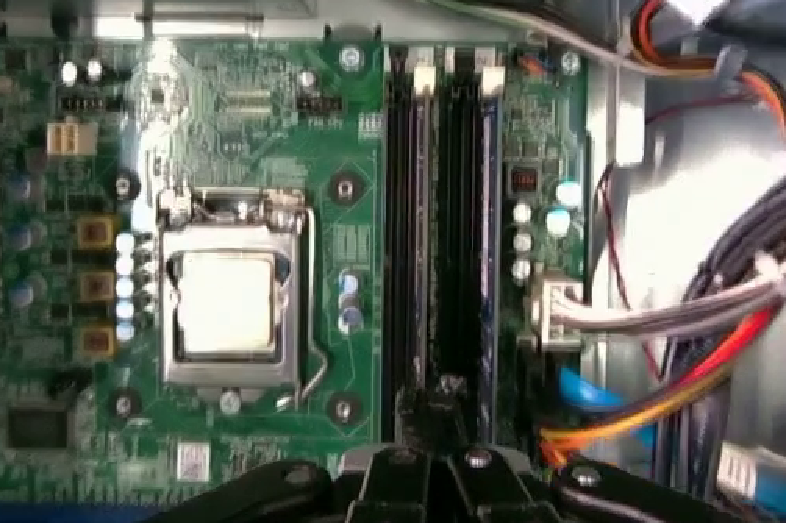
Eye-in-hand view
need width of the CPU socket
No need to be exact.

Best guess: 46 millimetres.

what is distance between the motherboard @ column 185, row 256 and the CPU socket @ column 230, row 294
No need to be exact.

approx 19 millimetres

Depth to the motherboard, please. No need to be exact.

Approximately 203 millimetres.

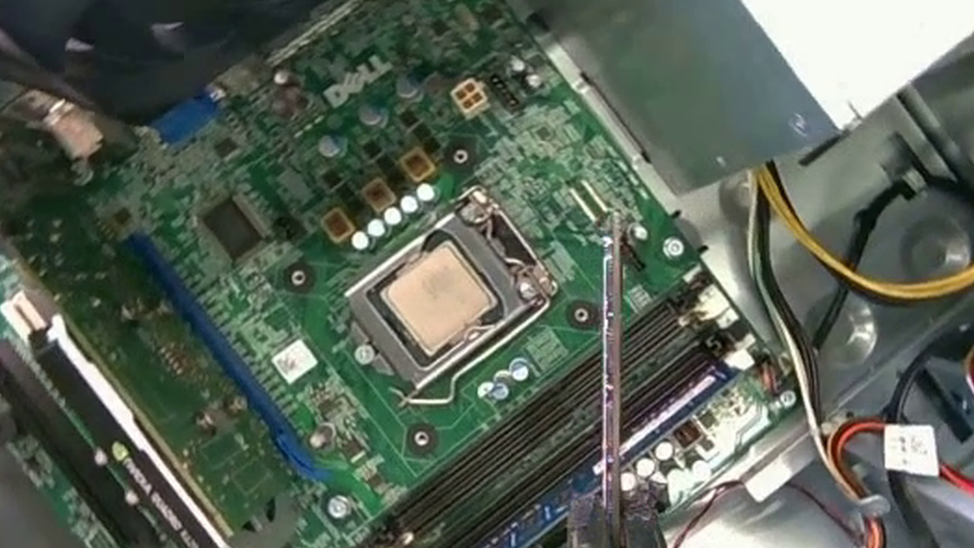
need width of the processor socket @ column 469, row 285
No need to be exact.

Best guess: 68 millimetres.

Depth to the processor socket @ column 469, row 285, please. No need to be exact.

Approximately 270 millimetres.

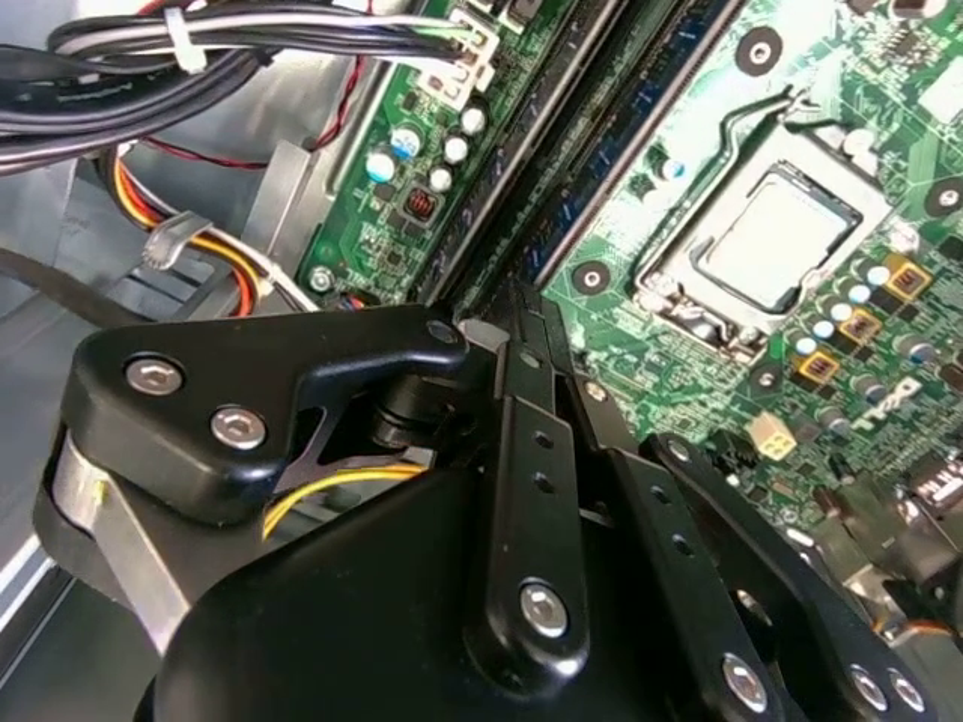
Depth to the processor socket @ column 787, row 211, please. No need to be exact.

Approximately 171 millimetres.

